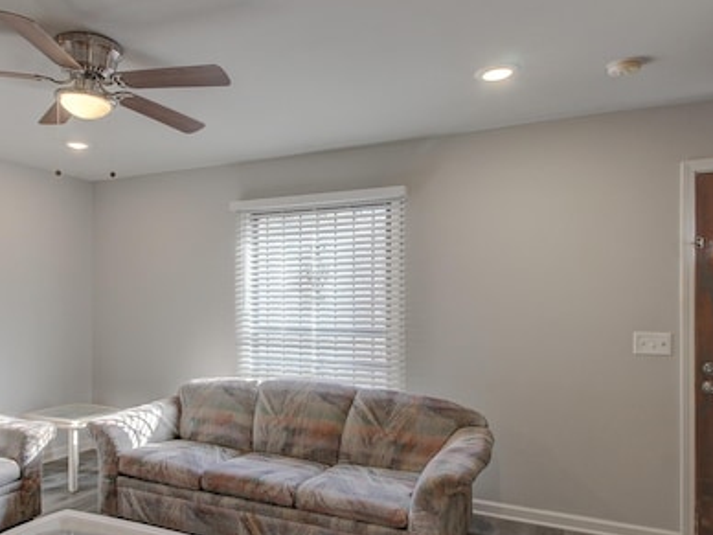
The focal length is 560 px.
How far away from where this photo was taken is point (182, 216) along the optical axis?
464cm

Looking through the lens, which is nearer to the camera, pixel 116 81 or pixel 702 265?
pixel 116 81

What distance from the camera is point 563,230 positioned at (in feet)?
12.2

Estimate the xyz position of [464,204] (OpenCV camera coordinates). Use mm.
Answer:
(680, -400, 3902)

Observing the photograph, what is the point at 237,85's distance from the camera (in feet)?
9.54

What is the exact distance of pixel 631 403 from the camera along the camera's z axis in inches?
139

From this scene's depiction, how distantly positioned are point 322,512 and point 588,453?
1.73m

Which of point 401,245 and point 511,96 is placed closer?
point 511,96

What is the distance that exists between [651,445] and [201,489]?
2.62 metres

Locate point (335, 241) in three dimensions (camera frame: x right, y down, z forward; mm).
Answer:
(-177, -181, 4163)

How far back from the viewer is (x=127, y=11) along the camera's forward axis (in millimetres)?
2126

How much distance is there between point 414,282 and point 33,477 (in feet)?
9.24

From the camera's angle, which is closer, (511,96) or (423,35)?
(423,35)

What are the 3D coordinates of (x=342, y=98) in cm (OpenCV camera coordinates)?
(-10, -93, 319)

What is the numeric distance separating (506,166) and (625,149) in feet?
2.11

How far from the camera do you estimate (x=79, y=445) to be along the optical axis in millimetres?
4647

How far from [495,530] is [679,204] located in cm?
217

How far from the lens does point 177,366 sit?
459 centimetres

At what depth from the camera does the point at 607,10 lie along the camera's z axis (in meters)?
2.41

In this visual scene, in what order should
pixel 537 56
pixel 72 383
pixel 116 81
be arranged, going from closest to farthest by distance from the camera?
pixel 116 81, pixel 537 56, pixel 72 383

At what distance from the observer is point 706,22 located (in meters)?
2.59

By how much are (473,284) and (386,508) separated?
168cm

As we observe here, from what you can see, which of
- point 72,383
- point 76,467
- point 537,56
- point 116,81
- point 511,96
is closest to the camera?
point 116,81
